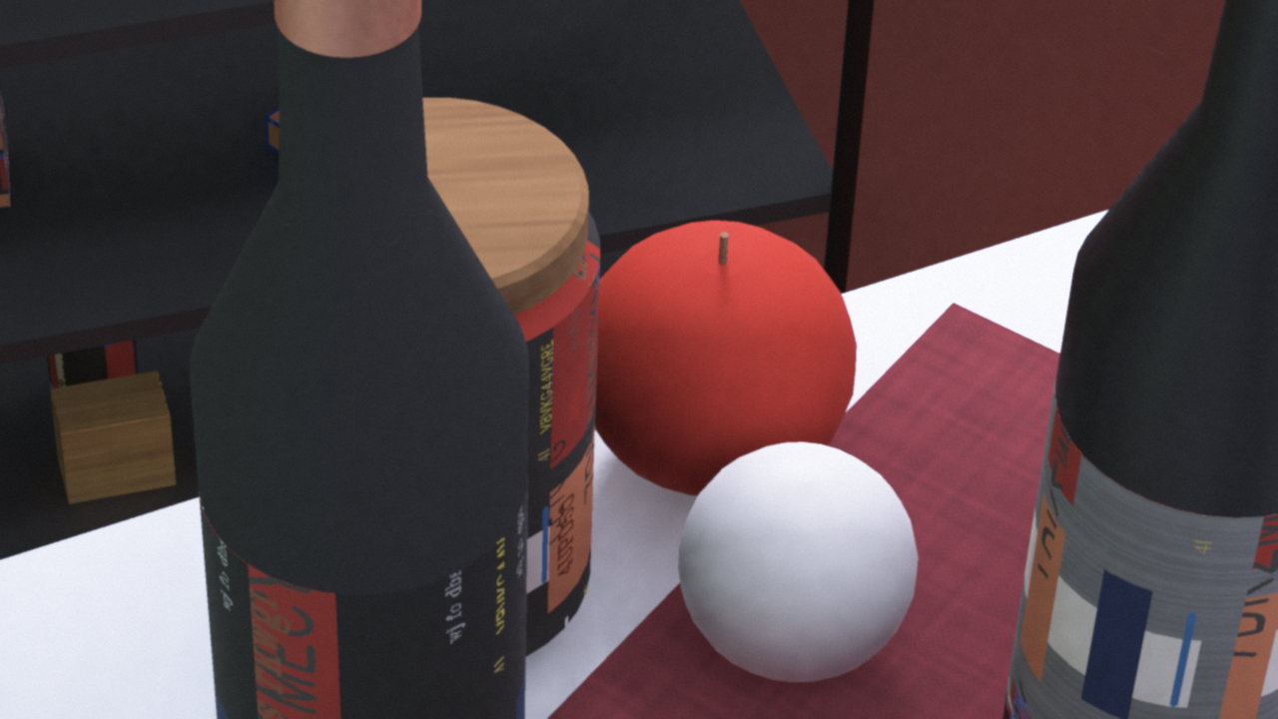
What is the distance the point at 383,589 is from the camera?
767mm

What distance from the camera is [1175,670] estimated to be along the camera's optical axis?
830mm

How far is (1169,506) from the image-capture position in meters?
0.795

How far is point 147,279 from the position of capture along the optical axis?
2116mm

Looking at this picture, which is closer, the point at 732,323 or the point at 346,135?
the point at 346,135

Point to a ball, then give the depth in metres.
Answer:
[798,562], 0.908 metres

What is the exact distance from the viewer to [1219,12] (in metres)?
2.745

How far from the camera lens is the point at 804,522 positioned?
91.0 cm

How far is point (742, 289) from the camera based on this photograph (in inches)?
37.81

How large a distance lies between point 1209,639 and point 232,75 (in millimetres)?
1520

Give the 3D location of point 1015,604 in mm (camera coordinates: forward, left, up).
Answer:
(976, -107, -70)

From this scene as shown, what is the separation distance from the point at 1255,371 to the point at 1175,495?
0.135 feet

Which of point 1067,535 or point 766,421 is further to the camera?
point 766,421

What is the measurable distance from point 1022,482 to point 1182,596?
201 millimetres

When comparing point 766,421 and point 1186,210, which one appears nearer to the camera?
point 1186,210

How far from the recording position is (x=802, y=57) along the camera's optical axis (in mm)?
2686

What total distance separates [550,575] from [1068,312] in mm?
194

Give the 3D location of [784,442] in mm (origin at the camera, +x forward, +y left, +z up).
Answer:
(965, -41, -23)
